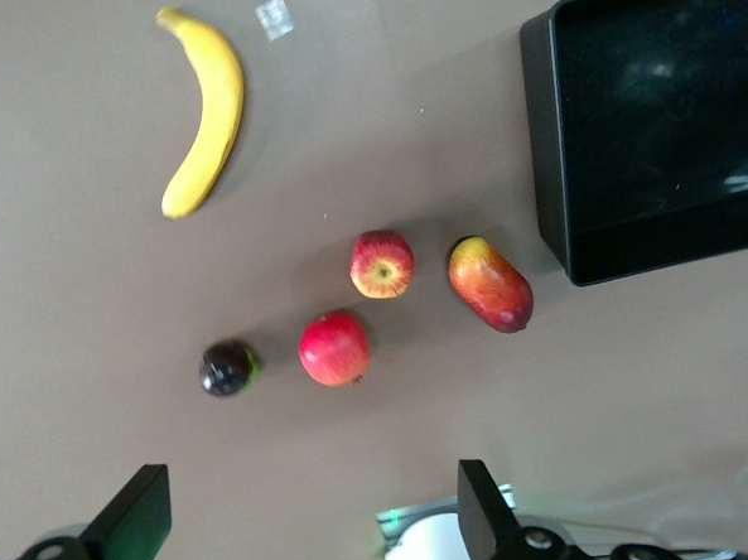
<question>What is the lateral distance, with direction, from the gripper tips to the banana?
A: left 12.0 centimetres
B: right 12.0 centimetres</question>
<answer>A</answer>
<question>Would the hand remain short of the banana following a 20 centimetres forward move along its axis?
A: Yes
B: No</question>
<answer>A</answer>
<question>I want to point straight at the banana. In my camera view, up or down?
A: up
B: down</question>
<answer>A</answer>
